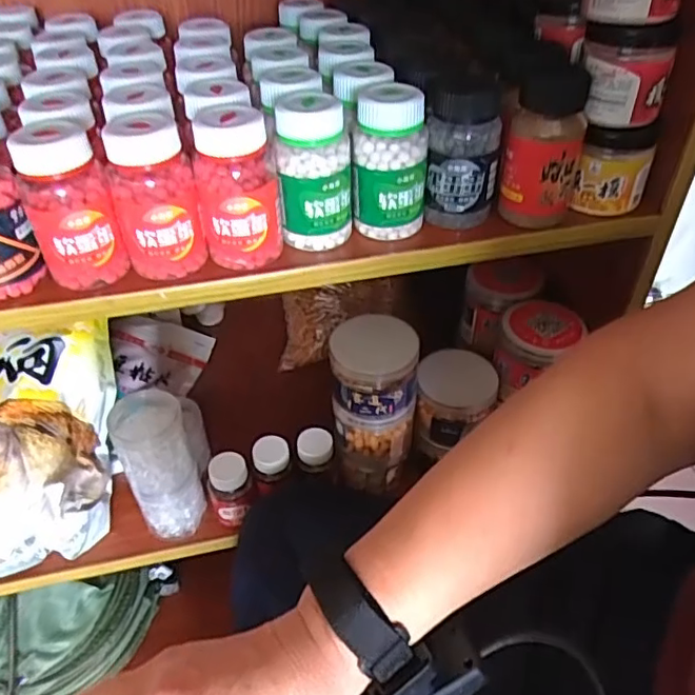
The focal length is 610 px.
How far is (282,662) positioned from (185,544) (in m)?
0.383

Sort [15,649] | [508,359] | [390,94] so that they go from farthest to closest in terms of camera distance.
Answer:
[15,649]
[508,359]
[390,94]

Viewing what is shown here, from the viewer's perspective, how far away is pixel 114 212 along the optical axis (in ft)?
1.330

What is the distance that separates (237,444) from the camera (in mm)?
791

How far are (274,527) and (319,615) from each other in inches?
10.84

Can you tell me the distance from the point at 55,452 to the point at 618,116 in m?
0.547

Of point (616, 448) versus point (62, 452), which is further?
point (62, 452)

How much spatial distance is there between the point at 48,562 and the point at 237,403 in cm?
27.9

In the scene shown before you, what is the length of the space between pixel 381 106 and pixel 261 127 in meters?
0.080

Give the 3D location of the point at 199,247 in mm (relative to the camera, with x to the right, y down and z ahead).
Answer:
(-105, -71, 433)

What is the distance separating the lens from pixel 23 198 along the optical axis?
0.386 m

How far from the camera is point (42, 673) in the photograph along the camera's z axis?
2.258ft

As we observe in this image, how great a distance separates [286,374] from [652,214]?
48.3cm

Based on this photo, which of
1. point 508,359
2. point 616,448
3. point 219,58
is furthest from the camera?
point 508,359

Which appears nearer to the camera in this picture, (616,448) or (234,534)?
(616,448)

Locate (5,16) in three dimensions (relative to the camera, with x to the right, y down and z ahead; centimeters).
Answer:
(-33.1, -32.1, 59.1)

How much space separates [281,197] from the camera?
43.0cm

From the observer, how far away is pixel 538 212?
456 mm

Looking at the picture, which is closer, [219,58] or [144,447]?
[219,58]

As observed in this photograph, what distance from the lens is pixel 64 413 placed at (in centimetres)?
57.6

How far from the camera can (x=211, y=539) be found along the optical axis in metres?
0.633

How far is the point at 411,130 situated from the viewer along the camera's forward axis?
1.353 ft

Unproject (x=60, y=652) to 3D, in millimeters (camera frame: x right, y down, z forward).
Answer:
(-328, 348, 697)
